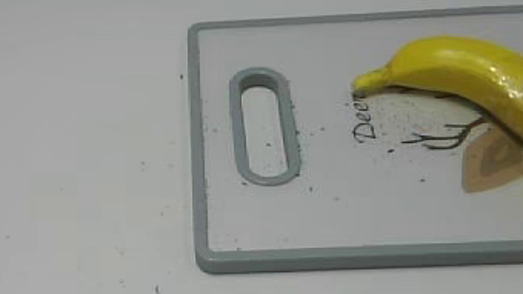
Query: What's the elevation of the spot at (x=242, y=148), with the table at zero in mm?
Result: Around 0 mm.
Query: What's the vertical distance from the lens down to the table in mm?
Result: Around 341 mm.
